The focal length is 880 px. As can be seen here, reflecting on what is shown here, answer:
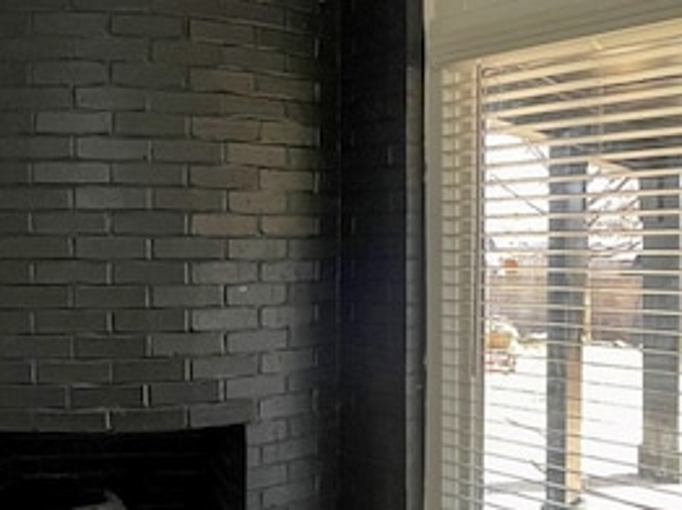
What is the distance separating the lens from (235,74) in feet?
8.08

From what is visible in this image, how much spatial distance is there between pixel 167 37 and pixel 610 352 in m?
1.39

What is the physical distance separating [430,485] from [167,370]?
83 cm

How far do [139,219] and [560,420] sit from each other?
4.00ft

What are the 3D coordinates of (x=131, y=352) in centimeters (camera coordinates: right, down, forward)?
(-56, 26, 229)

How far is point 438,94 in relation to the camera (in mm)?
2554

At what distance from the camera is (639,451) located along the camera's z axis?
2.15 m

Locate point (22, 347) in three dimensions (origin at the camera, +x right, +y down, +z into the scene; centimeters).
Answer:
(-84, 24, 225)

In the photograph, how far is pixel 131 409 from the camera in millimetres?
2283

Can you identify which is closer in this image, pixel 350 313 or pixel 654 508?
pixel 654 508

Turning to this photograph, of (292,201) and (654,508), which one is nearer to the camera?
(654,508)

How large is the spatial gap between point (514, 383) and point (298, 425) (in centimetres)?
62

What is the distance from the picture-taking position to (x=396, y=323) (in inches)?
99.7

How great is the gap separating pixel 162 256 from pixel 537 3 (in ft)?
3.74

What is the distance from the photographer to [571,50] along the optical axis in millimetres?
2318

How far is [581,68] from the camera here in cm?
231

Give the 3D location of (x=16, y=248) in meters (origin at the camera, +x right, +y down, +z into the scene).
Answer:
(-0.85, -0.01, 2.27)

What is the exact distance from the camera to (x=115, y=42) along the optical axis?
2.33 metres

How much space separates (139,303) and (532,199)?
106 centimetres

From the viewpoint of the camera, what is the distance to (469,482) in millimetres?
2454
